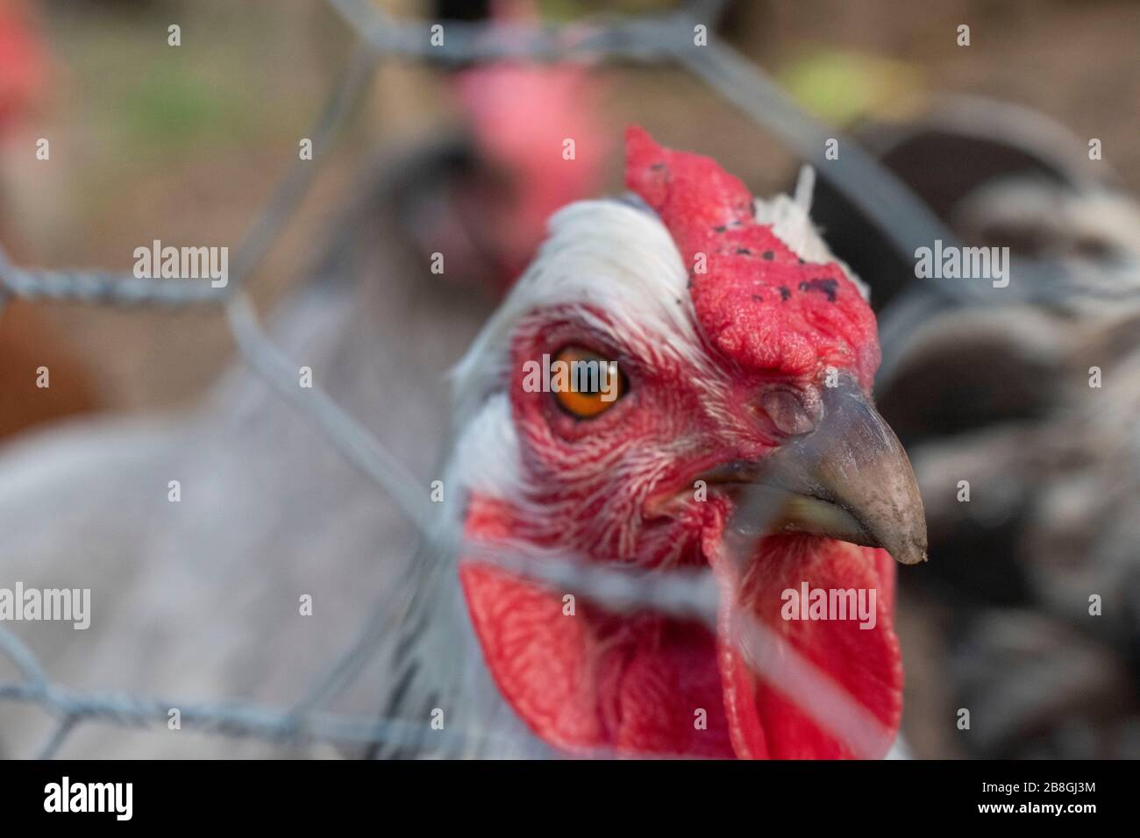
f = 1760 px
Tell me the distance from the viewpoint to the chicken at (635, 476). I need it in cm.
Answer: It's 24.7 centimetres away.
